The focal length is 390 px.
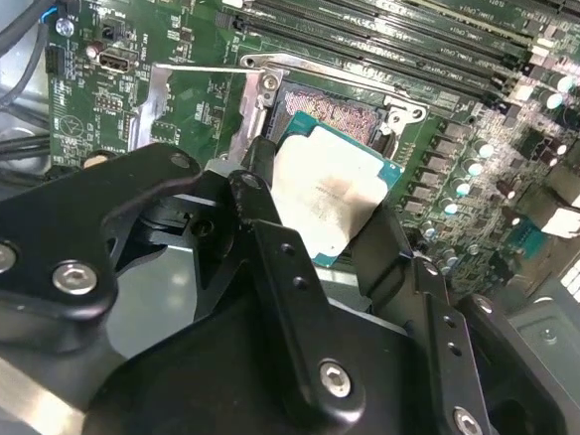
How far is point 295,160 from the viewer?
137 millimetres

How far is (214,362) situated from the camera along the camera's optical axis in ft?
0.21

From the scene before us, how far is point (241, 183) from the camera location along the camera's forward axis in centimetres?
11.1

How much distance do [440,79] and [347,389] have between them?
18.6 cm

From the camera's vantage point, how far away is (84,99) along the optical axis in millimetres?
204

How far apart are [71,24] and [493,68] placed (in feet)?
0.69

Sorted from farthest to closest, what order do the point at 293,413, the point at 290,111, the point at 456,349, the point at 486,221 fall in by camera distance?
the point at 486,221 → the point at 290,111 → the point at 456,349 → the point at 293,413

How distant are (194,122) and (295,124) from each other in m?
0.10

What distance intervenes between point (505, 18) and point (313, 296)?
0.19 metres

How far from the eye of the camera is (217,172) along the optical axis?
120mm

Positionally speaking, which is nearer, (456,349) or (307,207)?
(456,349)

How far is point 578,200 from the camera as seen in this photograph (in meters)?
0.22

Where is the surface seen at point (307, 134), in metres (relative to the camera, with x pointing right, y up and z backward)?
(0.006, 0.028, -0.134)

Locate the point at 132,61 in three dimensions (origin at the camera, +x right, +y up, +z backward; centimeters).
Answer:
(-7.8, 7.8, -19.3)

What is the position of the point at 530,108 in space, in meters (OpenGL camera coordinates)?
(0.135, 0.061, -0.215)

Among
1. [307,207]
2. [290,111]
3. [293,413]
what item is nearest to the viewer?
[293,413]

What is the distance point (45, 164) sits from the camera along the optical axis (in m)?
0.24

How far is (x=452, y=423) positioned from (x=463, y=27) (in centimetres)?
18.6

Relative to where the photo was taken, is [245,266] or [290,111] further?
[290,111]

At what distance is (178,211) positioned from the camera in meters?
0.10

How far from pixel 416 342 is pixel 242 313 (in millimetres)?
42

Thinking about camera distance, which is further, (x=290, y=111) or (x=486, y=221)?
(x=486, y=221)

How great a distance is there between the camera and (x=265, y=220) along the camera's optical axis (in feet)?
0.32
